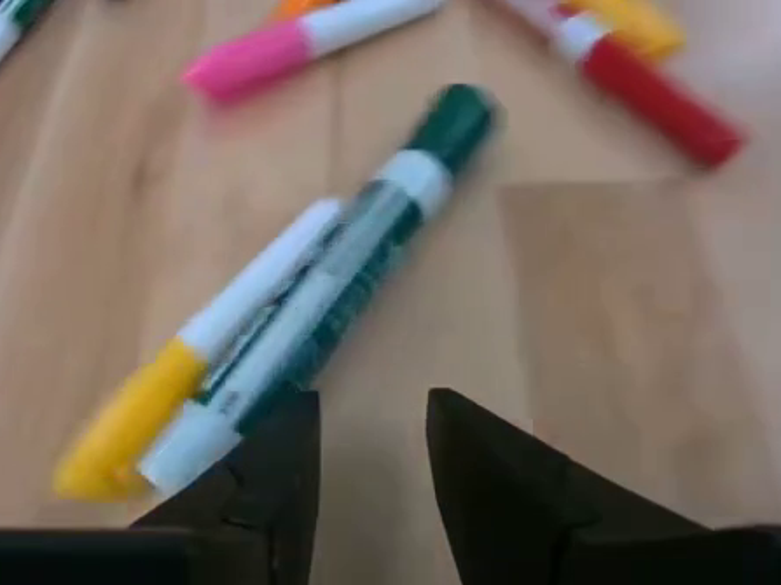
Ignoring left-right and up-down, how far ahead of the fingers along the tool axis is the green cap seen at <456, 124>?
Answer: 2.0 inches
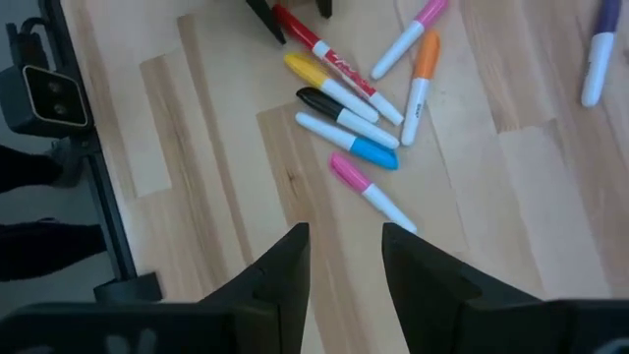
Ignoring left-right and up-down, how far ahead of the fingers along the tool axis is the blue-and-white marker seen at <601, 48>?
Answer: 5.9 inches
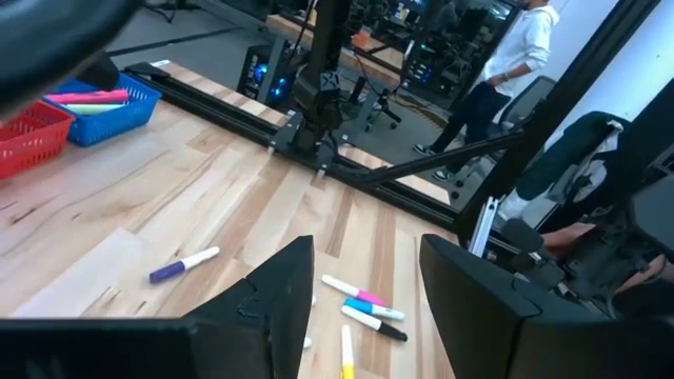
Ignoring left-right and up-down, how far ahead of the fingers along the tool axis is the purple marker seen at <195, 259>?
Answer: 9.7 inches
